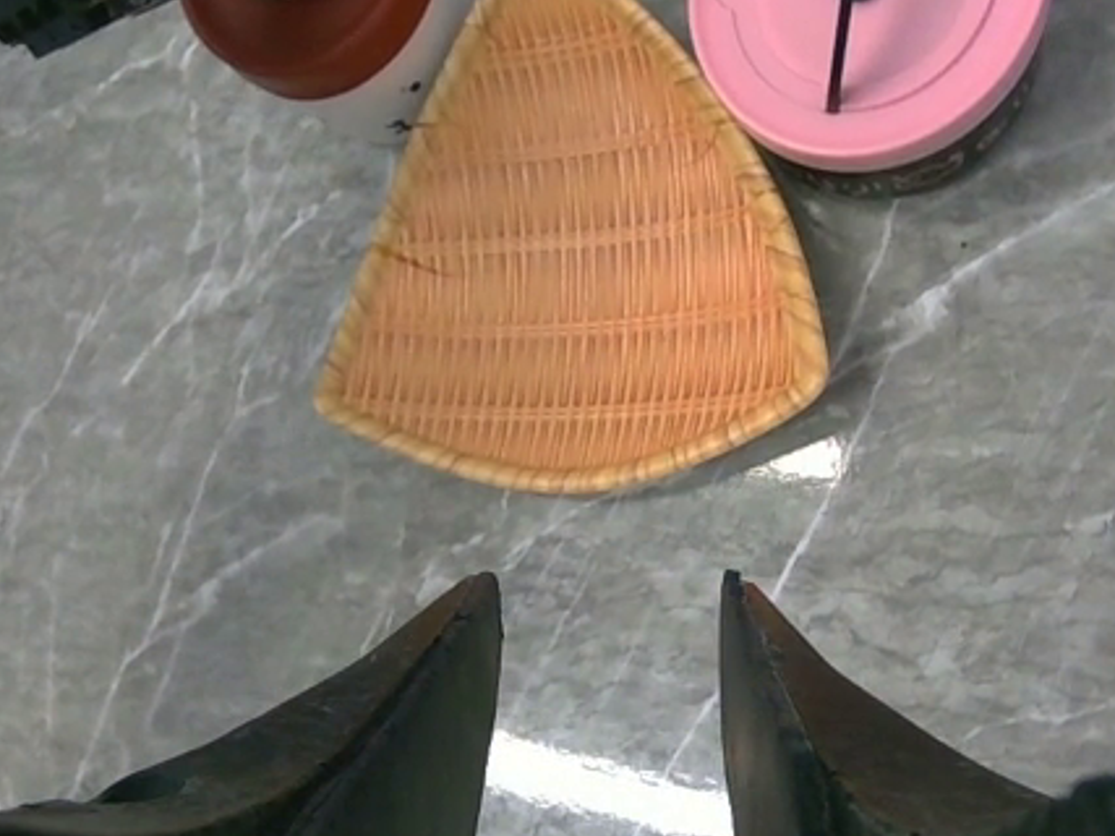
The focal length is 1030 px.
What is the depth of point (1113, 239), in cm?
38.4
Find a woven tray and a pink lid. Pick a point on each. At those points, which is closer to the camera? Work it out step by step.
Woven tray: pixel (583, 314), depth ≈ 45.5 cm
Pink lid: pixel (949, 22), depth ≈ 33.8 cm
Comparison: 33.8 < 45.5
Answer: pink lid
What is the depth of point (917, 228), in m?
0.41
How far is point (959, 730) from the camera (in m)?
0.39
